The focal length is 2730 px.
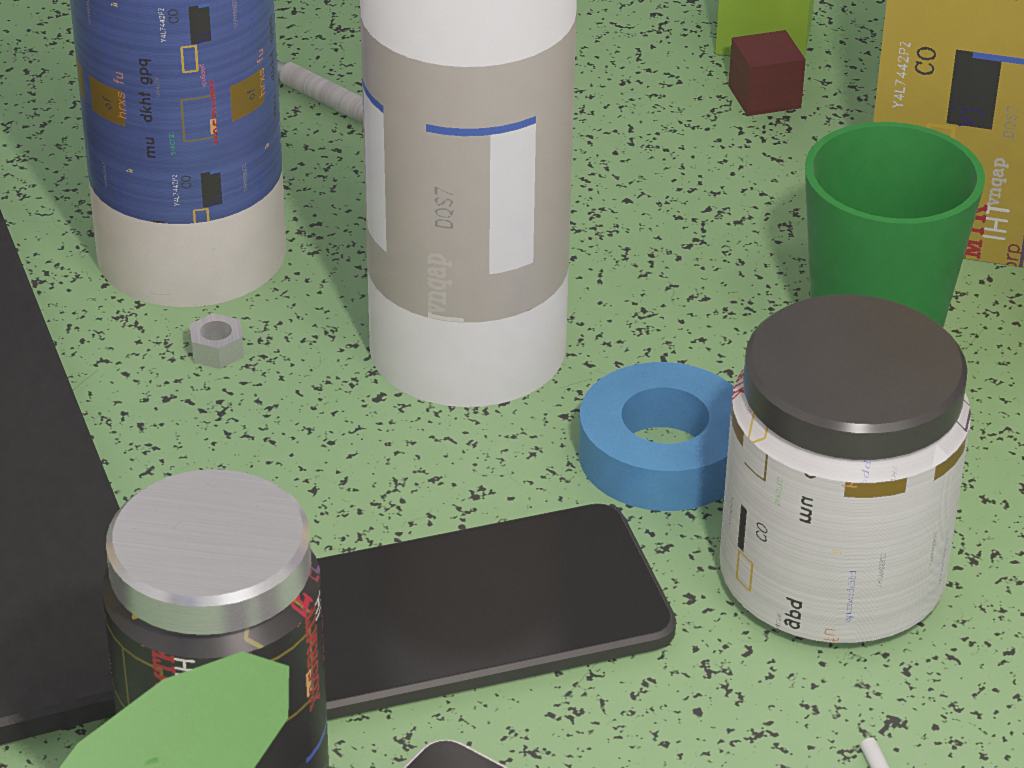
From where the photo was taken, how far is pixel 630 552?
95.1 cm

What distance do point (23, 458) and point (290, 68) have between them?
277mm

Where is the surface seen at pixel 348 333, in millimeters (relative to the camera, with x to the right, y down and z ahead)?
(-63, -20, 1060)

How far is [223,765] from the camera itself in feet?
1.77

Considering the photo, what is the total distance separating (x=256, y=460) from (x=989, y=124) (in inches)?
12.32

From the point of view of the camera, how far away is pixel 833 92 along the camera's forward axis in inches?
47.14

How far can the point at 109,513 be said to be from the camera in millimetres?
959

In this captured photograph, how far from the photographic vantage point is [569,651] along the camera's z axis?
2.996 feet

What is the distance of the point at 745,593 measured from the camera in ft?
3.05

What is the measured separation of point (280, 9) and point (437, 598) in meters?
0.41

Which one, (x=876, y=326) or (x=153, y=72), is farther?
(x=153, y=72)

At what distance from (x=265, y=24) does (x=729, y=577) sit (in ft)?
0.90

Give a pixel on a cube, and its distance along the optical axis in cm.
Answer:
[766, 72], 117.0 cm

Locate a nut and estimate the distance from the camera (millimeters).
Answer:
[216,340], 1039 millimeters

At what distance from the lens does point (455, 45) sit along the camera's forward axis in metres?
0.93

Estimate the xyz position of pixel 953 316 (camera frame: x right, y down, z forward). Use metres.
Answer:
(0.173, -0.026, 1.072)

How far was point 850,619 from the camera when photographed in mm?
914

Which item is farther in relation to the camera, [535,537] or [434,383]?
[434,383]

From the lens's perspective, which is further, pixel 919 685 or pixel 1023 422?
pixel 1023 422
